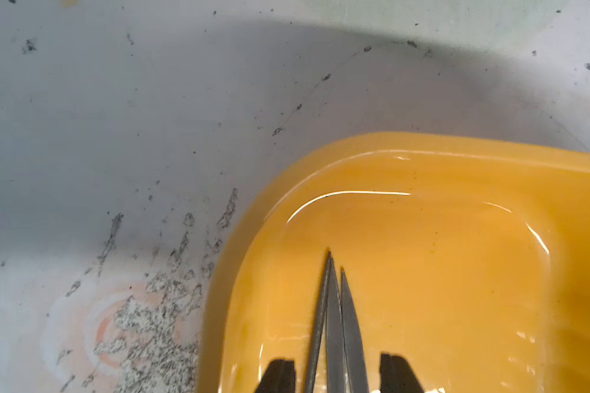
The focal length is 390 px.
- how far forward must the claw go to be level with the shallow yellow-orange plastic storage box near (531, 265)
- 8 centimetres
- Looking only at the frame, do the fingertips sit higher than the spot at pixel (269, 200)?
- no
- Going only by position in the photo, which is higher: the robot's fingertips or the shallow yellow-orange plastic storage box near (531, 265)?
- the shallow yellow-orange plastic storage box near (531, 265)
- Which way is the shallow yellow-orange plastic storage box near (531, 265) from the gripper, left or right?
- right
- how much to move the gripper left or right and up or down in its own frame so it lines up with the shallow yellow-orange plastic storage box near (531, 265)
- 9 centimetres right; 4 centimetres down
